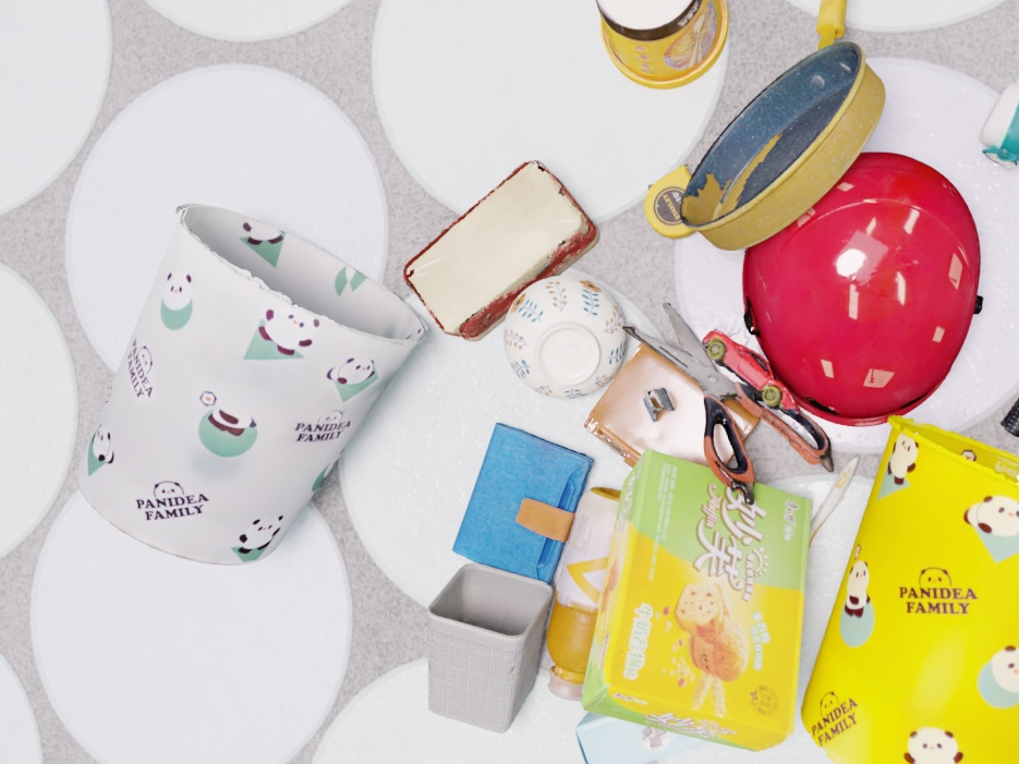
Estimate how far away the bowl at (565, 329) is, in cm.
89.4
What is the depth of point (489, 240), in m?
0.878
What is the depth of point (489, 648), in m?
0.854
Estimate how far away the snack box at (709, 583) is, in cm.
81.8
